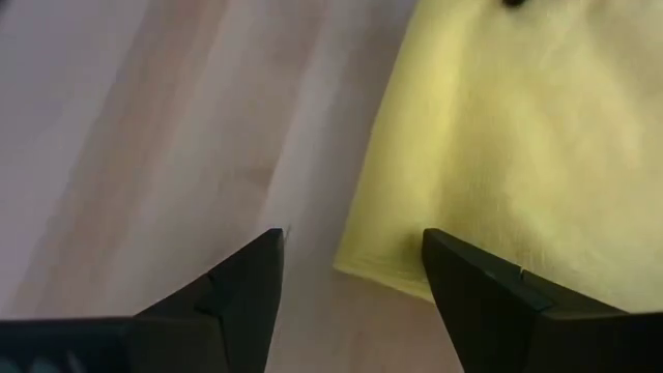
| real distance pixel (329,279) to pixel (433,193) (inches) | 1.9 |
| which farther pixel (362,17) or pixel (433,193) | pixel (362,17) |
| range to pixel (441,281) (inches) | 3.7 |
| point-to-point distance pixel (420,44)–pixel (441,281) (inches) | 3.6 |
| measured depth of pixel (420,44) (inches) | 5.3 |
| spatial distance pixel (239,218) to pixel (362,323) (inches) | 2.3 |
